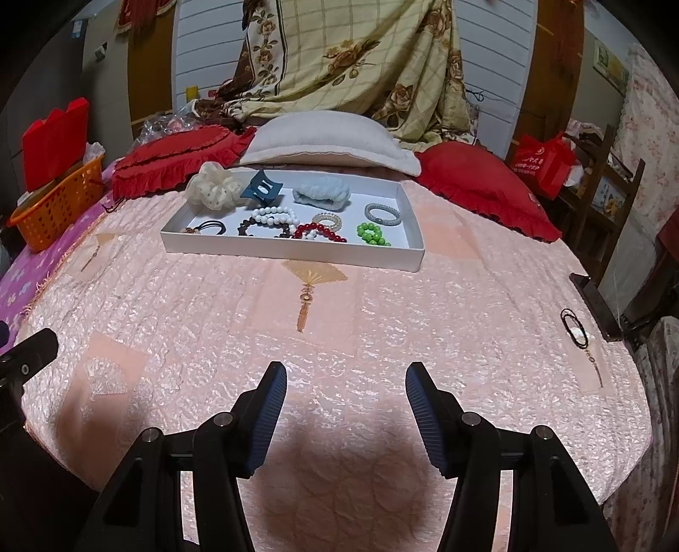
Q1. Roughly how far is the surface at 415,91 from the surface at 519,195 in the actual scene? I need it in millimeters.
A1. 699mm

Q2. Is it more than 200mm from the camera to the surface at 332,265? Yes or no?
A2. yes

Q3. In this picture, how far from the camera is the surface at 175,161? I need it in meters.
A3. 0.390m

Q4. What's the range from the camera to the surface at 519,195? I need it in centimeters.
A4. 43.6cm

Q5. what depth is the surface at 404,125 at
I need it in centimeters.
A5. 88.5cm

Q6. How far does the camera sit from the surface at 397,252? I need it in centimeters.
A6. 29.2cm

